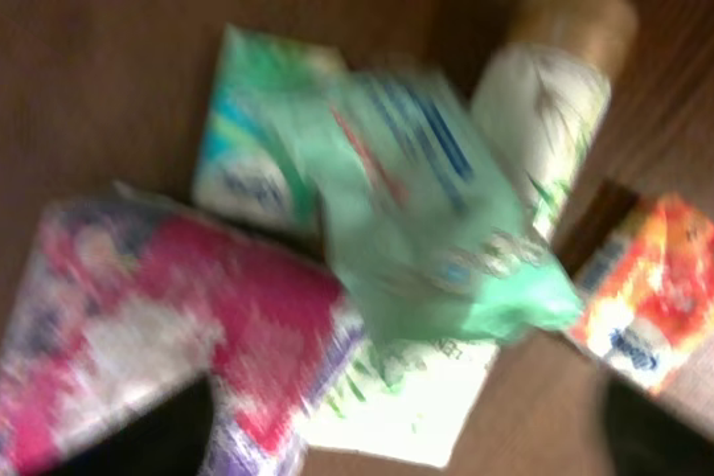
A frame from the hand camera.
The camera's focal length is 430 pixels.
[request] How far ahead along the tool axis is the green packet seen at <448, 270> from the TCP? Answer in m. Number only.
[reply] 0.044
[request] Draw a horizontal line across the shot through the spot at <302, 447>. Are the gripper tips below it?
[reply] no
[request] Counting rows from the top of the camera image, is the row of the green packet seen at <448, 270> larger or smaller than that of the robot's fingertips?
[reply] smaller
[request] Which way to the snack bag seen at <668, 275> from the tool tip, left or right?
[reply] right
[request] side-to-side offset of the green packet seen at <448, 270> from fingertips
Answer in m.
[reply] right: 0.014
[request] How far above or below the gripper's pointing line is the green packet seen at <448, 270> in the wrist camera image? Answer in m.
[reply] up: 0.007
